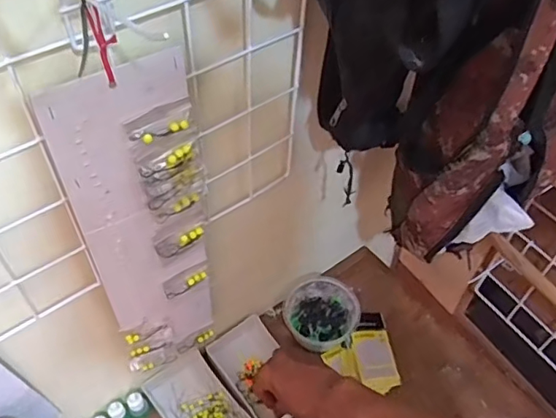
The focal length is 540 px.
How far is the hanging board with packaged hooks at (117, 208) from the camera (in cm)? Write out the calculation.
Edges: (102, 72), (196, 345)
Actual size ≈ 25.3 cm
Size in pixels = sqrt((196 - 102)^2 + (345 - 72)^2) = 289 px
Depth = focal length * actual size / size in pixels = 540 * 25.3 / 289 = 47.3 cm
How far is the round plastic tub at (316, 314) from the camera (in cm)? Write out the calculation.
Edges: (282, 313), (361, 313)
Actual size ≈ 10.9 cm
Size in pixels = 361 - 282 = 79 px
Depth = focal length * actual size / size in pixels = 540 * 10.9 / 79 = 74.5 cm
